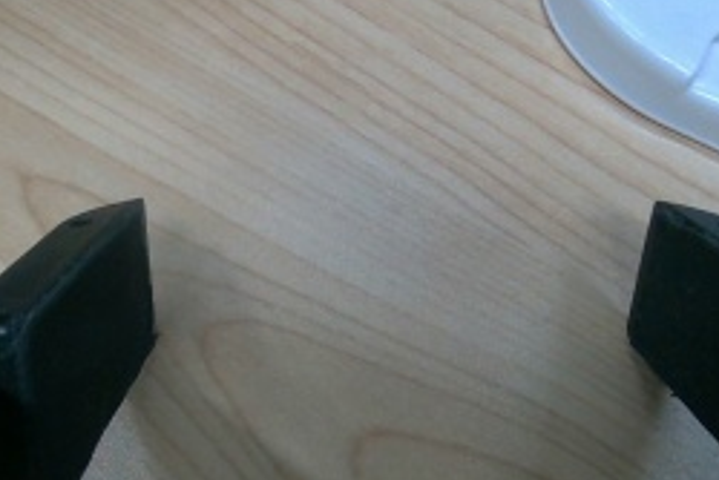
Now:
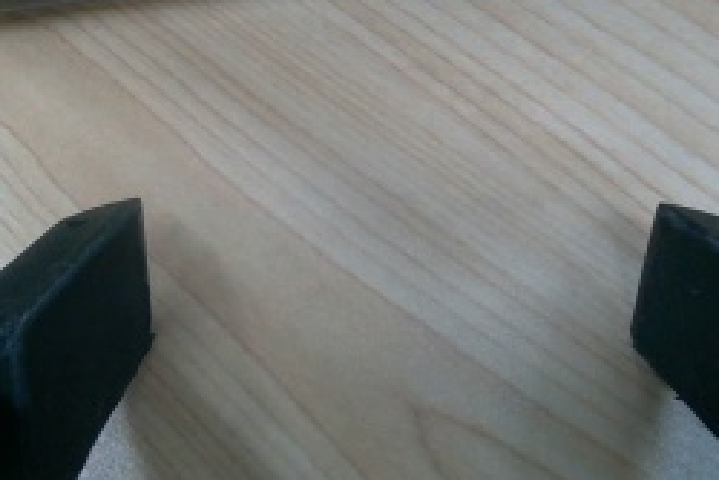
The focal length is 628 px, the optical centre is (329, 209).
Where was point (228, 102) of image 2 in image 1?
out of view
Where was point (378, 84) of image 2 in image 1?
out of view
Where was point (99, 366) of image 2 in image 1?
on the gripper
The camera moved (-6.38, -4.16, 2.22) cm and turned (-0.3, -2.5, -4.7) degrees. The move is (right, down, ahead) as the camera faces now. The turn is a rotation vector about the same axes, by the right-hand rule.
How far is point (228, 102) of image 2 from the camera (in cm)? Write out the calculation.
Match in image 1: out of view, so can't triangulate
Depth ~ 12.3 cm
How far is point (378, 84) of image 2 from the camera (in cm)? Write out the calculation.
Match in image 1: out of view, so can't triangulate
Depth ~ 12.5 cm
